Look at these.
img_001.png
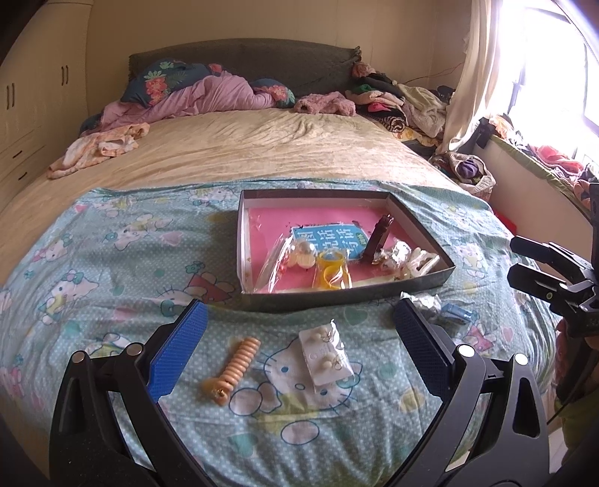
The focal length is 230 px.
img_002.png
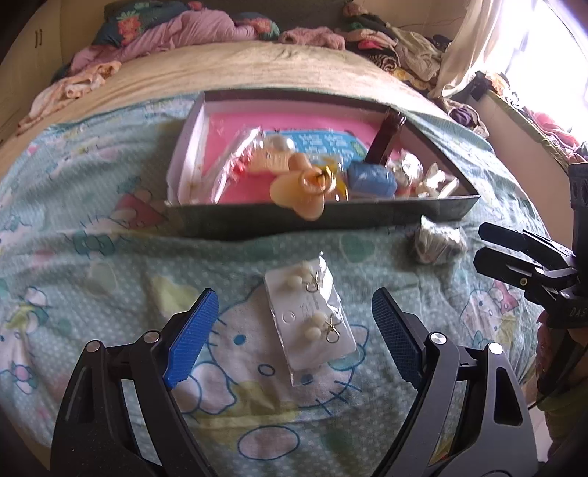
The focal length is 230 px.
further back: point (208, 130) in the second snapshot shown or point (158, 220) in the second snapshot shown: point (208, 130) in the second snapshot shown
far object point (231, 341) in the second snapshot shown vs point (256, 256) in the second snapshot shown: point (256, 256) in the second snapshot shown
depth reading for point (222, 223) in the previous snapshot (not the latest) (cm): 36.5
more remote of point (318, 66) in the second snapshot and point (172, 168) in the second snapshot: point (318, 66) in the second snapshot
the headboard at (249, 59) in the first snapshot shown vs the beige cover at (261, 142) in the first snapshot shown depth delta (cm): 75.1
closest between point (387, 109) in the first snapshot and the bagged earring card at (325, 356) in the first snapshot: bagged earring card at (325, 356) in the first snapshot
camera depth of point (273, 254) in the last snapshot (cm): 14.6
